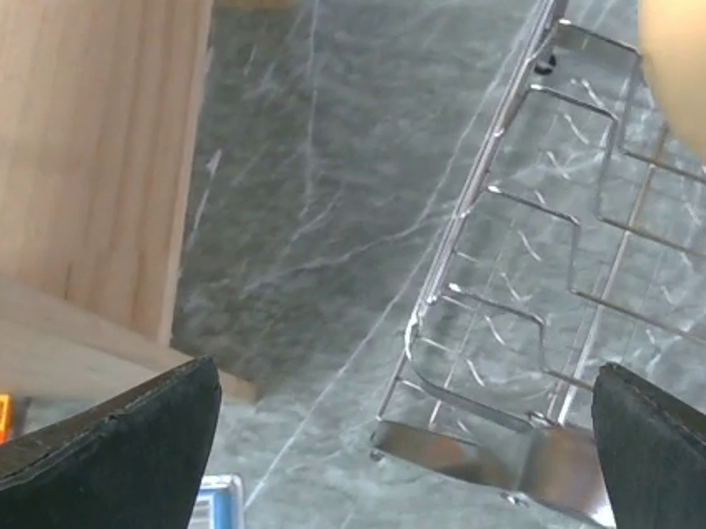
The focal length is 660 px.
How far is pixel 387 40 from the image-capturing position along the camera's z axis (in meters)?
0.647

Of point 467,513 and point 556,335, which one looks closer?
point 467,513

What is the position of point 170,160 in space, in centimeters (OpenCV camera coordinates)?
(-10.4, -5.9, 39.1)

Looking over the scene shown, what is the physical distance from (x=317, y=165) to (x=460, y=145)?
134mm

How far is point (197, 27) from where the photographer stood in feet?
1.353

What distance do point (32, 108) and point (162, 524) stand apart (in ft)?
1.154

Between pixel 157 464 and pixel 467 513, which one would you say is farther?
pixel 467 513

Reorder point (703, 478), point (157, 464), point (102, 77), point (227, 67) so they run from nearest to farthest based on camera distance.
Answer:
point (703, 478), point (157, 464), point (102, 77), point (227, 67)

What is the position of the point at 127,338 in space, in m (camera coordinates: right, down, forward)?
(-0.110, 0.037, 0.333)

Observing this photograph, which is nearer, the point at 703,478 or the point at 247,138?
the point at 703,478

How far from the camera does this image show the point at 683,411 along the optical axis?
10.2 cm

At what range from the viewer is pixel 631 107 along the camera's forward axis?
1.974 ft

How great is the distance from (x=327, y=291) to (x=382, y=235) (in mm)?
71

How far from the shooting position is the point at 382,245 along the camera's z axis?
1.927 feet

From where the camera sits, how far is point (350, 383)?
0.555 meters

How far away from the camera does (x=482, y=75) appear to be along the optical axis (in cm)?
62.6

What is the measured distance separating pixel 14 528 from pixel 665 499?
91 millimetres

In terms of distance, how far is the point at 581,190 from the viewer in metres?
0.583

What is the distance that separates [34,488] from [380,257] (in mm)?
505

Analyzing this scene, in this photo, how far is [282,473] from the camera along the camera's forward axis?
539 millimetres

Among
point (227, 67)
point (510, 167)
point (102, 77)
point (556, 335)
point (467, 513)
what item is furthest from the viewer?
point (227, 67)

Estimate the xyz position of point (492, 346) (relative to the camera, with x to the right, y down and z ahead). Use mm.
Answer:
(119, 71, 550)

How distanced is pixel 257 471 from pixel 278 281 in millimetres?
162
